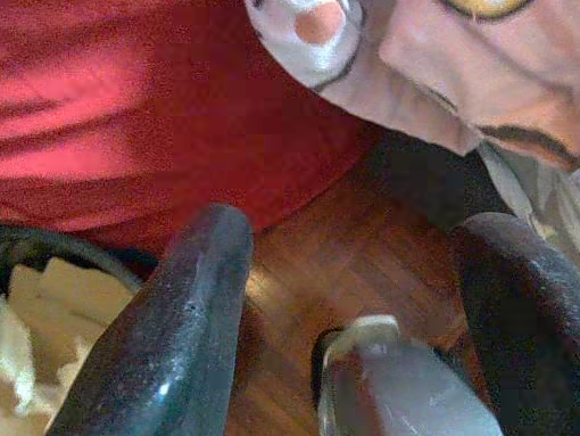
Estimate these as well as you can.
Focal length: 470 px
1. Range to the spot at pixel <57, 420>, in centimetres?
Around 5.7 centimetres
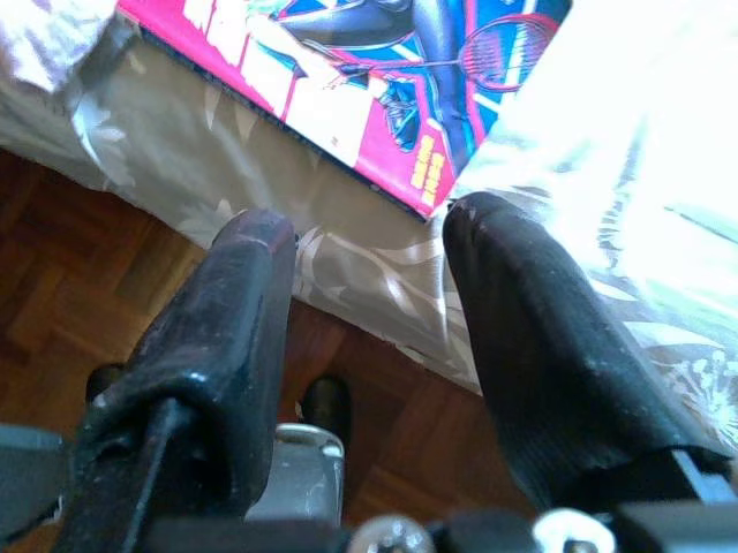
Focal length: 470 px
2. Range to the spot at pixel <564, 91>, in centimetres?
Around 27.4 centimetres
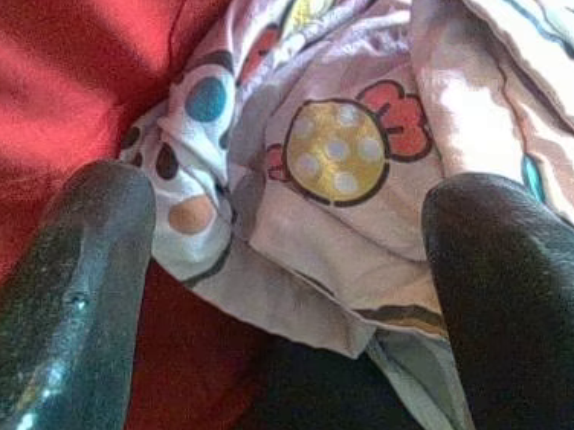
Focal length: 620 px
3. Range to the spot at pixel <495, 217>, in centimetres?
Around 8.4 centimetres
